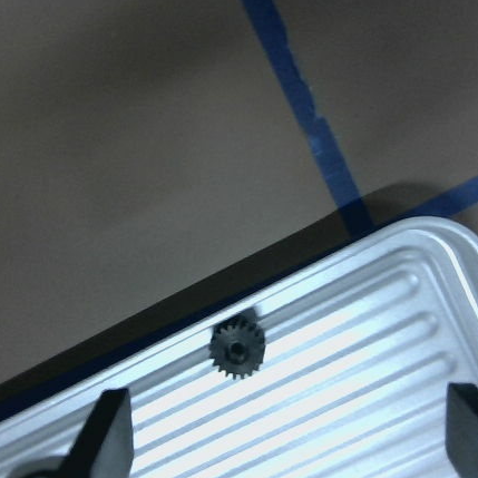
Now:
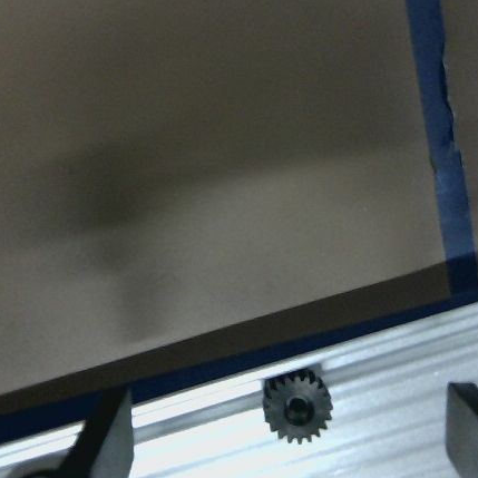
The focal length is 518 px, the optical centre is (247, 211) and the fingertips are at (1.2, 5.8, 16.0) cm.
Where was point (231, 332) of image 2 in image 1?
[171, 301]
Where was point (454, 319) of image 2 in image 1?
[354, 252]
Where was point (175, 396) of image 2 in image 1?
[135, 356]
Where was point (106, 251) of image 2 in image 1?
[73, 251]
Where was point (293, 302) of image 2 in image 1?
[218, 267]
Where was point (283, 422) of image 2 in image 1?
[227, 363]
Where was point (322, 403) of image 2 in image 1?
[256, 342]
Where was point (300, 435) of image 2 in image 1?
[242, 371]
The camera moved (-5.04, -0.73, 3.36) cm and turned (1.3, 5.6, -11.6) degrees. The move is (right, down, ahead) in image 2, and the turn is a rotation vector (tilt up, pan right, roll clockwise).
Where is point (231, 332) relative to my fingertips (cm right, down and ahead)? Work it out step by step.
In image 1: (171, 301)
Lens distortion: small
Corrected for the turn = (171, 301) rotated by (-1.3, -5.6, 11.6) degrees = (100, 292)
Parallax in x = 100 - 231 = -131 px
Pixels from centre = 100 - 247 = -147 px
Depth = (focal length × move right - pixels from centre × move ahead) / parallax = (518 × (-5.04) - (-147) × 3.36) / (-131) = (-2610.72 - (-493.92)) / (-131) = -2116.8 / (-131) = 16.2 cm
Right of the camera = (x - centre x) × depth / focal length = (231 - 247) × 16.2 / 518 = -0.5 cm
Down from the camera = (y - centre y) × depth / focal length = (332 - 211) × 16.2 / 518 = 3.8 cm
From the fingertips = (right, down, depth) - fingertips = (-0.5, 3.8, 16.2) - (1.2, 5.8, 16.0) = (-1.7, -2.0, 0.2) cm
Between the fingers? no
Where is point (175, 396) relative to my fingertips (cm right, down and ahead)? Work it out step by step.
In image 1: (135, 356)
Lens distortion: small
Corrected for the turn = (135, 356) rotated by (-1.3, -5.6, 11.6) degrees = (51, 341)
Parallax in x = 51 - 175 = -124 px
Pixels from centre = 51 - 247 = -196 px
Depth = (focal length × move right - pixels from centre × move ahead) / parallax = (518 × (-5.04) - (-196) × 3.36) / (-124) = (-2610.72 - (-658.56)) / (-124) = -1952.16 / (-124) = 15.7 cm
Right of the camera = (x - centre x) × depth / focal length = (175 - 247) × 15.7 / 518 = -2.2 cm
Down from the camera = (y - centre y) × depth / focal length = (396 - 211) × 15.7 / 518 = 5.6 cm
From the fingertips = (right, down, depth) - fingertips = (-2.2, 5.6, 15.7) - (1.2, 5.8, 16.0) = (-3.4, -0.2, -0.3) cm
Between the fingers? maybe
